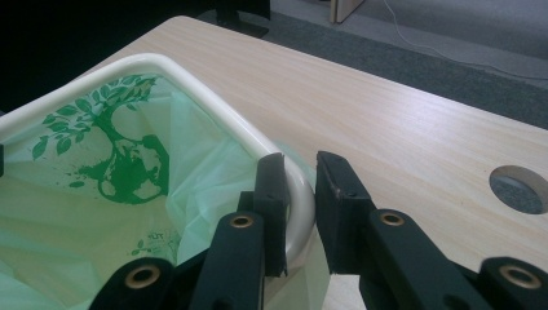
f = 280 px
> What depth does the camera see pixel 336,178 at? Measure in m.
0.081 m.
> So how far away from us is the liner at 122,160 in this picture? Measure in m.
0.179 m.
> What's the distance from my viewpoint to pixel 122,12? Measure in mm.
1065 mm.
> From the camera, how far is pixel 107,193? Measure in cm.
18.8 cm.
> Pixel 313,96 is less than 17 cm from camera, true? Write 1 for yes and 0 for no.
0
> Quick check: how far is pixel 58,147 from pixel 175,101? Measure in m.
0.065 m.
